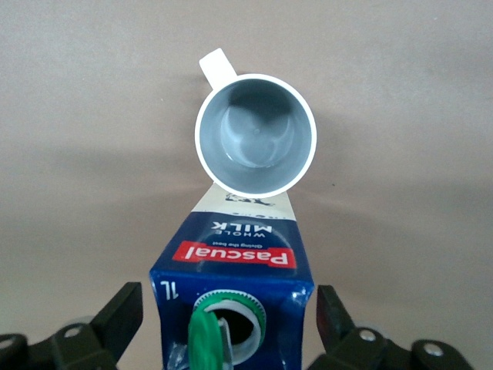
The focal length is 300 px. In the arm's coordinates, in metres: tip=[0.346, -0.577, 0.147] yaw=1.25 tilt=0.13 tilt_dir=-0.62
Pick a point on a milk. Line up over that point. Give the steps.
Milk: at (231, 266)
Going straight down, the gripper lands at: (244, 216)
Gap right in the picture ≈ 0.004 m
Gap up in the picture ≈ 0.035 m (measured parallel to the ground, though from here the point appears below the landing spot)
Picture right, in the arm's axes = (cos(yaw), sin(yaw)) = (cos(1.25), sin(1.25)) = (0.315, 0.949)
Picture up, in the arm's axes = (-sin(yaw), cos(yaw)) = (-0.949, 0.315)
Move = gap right × picture right + gap up × picture up = 0.004 × (0.315, 0.949) + 0.035 × (-0.949, 0.315) = (-0.032, 0.015) m
Goal = tip + move = (0.346, -0.577) + (-0.032, 0.015) = (0.314, -0.562) m
Distance to move = √((-0.032)² + 0.015²) = 0.035 m
Lined up before moving (within 0.02 m)? 0.035 ≥ 0.02, so no
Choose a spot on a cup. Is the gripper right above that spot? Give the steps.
Cup: at (256, 132)
Going straight down, the gripper lands at: (244, 216)
Gap right in the picture ≈ 0.014 m
Gap up in the picture ≈ 0.086 m
Picture right, in the arm's axes = (cos(yaw), sin(yaw)) = (cos(1.25), sin(1.25)) = (0.315, 0.949)
Picture up, in the arm's axes = (-sin(yaw), cos(yaw)) = (-0.949, 0.315)
Move = gap right × picture right + gap up × picture up = 0.014 × (0.315, 0.949) + 0.086 × (-0.949, 0.315) = (-0.077, 0.040) m
Goal = tip + move = (0.346, -0.577) + (-0.077, 0.040) = (0.269, -0.537) m
Distance to move = √((-0.077)² + 0.040²) = 0.087 m
Lined up (within 0.02 m)? 0.087 ≥ 0.02, so no
